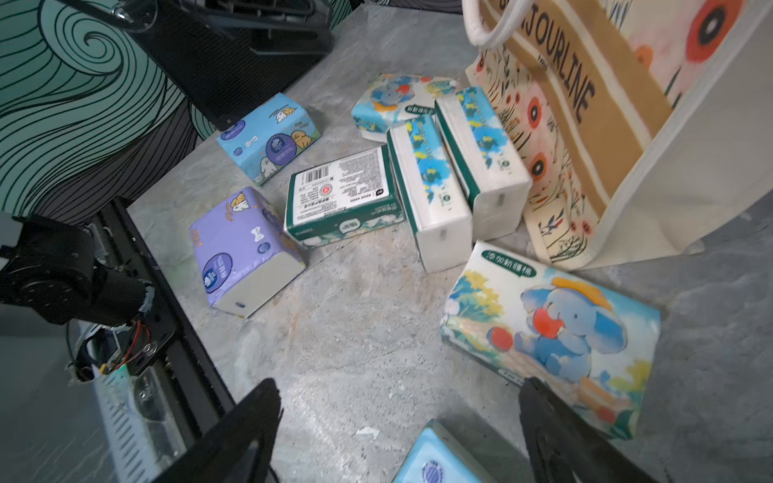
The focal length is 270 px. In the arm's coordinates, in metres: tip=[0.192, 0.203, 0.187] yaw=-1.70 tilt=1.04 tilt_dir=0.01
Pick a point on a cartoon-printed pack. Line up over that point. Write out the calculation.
Cartoon-printed pack: pixel (546, 326)
Going straight down, the gripper lands at: (443, 410)
Offset right in the image ≈ 0.088 m
Offset up in the image ≈ 0.051 m
Image right, in the arm's axes = (cos(yaw), sin(yaw)) = (cos(-1.70), sin(-1.70)) = (-0.129, -0.992)
Image up, in the arm's axes = (-sin(yaw), cos(yaw)) = (0.992, -0.129)
Move = offset right · image right + offset up · image up = 0.088 · (-0.129, -0.992) + 0.051 · (0.992, -0.129) = (0.039, -0.094) m
Target = tip + move = (0.192, 0.203) + (0.039, -0.094) = (0.231, 0.109) m
Distance to move = √(0.039² + (-0.094)²) = 0.102 m
Already lined up (within 0.02 m)? 0.102 ≥ 0.02, so no
